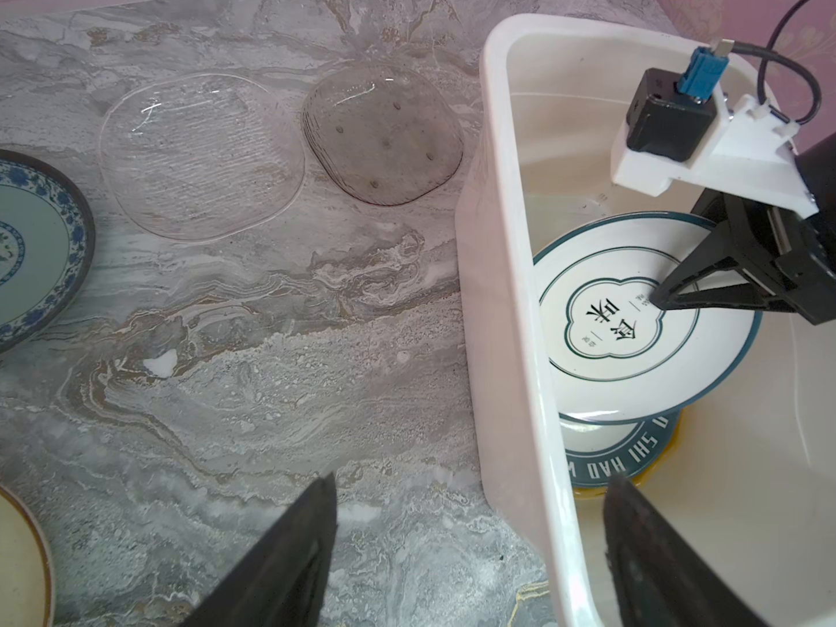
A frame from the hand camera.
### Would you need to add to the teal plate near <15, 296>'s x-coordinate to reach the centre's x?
yes

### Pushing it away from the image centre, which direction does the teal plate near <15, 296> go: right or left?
left

